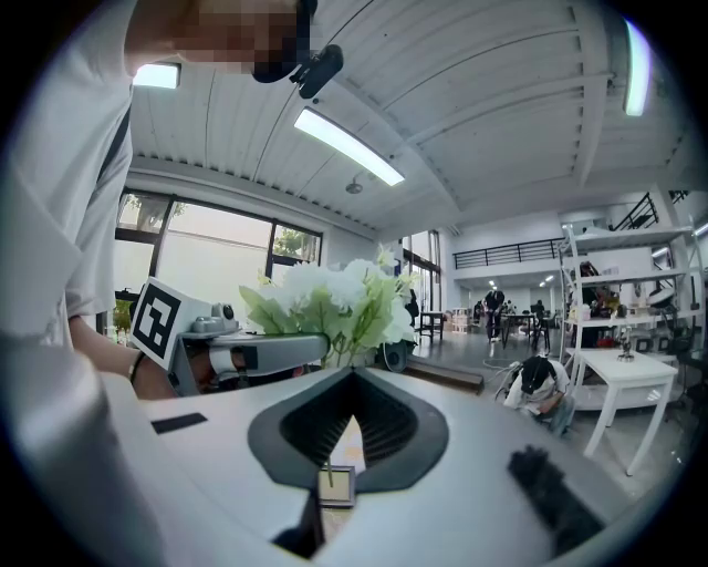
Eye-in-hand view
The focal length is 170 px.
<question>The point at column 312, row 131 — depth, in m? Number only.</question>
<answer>1.030</answer>
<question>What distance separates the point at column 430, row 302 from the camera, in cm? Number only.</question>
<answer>494.2</answer>
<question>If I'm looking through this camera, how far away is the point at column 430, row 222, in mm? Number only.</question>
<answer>2693</answer>
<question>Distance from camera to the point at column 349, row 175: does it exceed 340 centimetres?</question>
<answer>no</answer>
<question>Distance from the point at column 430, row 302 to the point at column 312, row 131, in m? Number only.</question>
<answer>5.082</answer>
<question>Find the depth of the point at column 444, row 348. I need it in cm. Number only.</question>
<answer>329.9</answer>
